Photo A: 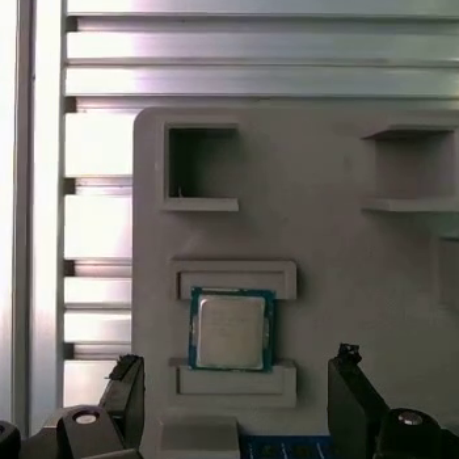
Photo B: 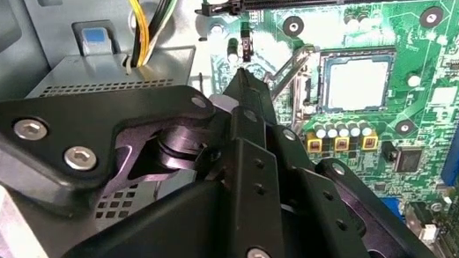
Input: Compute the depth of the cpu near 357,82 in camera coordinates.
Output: Approximately 20.9 cm
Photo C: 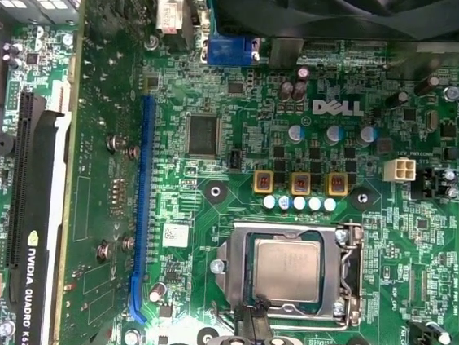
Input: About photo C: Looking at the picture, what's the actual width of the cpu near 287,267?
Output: Approximately 3.2 cm
